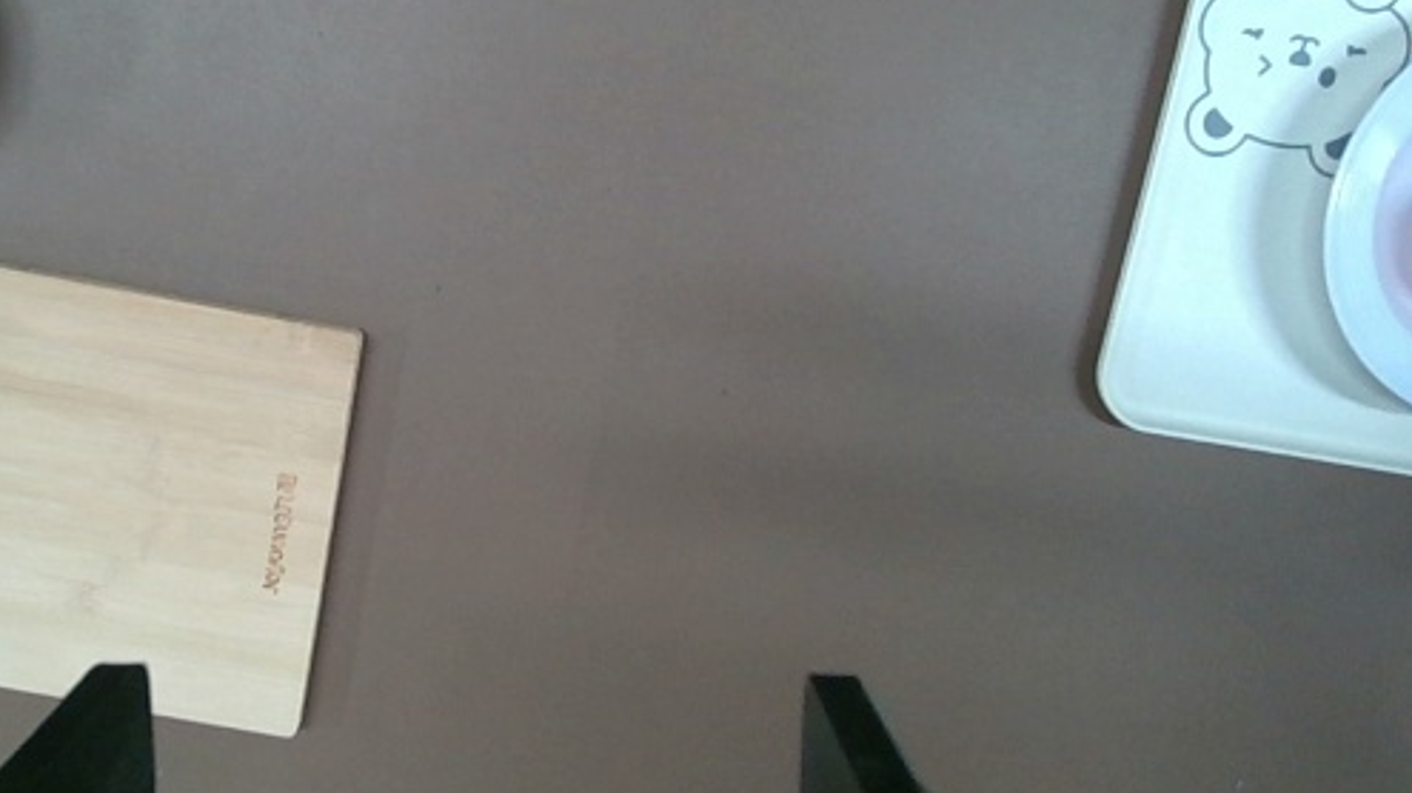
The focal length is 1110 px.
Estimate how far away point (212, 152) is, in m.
0.587
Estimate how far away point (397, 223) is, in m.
0.594
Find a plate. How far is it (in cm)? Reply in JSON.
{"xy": [1390, 192], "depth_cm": 59.4}
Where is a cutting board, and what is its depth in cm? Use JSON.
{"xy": [104, 463], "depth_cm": 60.0}
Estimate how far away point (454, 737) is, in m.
0.641
